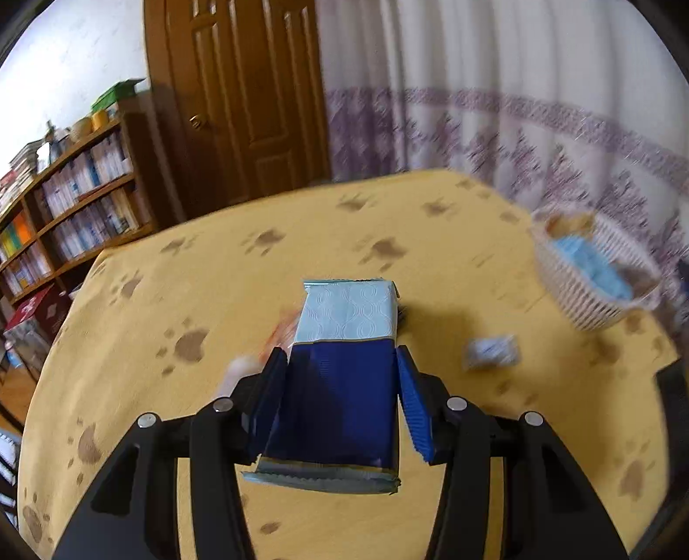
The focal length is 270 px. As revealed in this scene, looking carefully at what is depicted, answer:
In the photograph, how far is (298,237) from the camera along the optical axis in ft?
1.195

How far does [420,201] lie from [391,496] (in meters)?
0.410

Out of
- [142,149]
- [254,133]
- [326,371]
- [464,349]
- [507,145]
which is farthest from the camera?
[254,133]

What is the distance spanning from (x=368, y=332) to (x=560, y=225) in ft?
0.852

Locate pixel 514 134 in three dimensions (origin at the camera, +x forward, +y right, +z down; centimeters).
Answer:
(42.9, 36.5, -31.3)

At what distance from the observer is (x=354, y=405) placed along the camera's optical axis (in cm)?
10.1

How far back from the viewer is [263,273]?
0.308m

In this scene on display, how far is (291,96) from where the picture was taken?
1020mm

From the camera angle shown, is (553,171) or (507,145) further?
(507,145)

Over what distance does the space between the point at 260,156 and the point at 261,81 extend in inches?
14.98

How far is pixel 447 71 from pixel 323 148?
0.801 meters

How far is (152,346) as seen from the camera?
0.737 ft

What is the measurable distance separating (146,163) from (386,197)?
1.090 meters

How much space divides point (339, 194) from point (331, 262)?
0.198 meters

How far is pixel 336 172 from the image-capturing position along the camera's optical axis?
107.0cm

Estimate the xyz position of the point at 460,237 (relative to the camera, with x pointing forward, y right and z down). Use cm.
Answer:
(33.5, 15.5, -5.7)

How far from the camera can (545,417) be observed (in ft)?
0.478

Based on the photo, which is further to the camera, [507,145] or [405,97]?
[405,97]

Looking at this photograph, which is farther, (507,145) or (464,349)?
(507,145)

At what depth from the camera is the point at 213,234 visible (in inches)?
15.48

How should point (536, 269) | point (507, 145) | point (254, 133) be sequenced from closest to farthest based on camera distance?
point (536, 269) < point (507, 145) < point (254, 133)

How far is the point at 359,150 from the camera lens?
0.919m

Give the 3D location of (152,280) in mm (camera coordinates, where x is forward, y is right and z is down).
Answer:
(306, -266, 0)
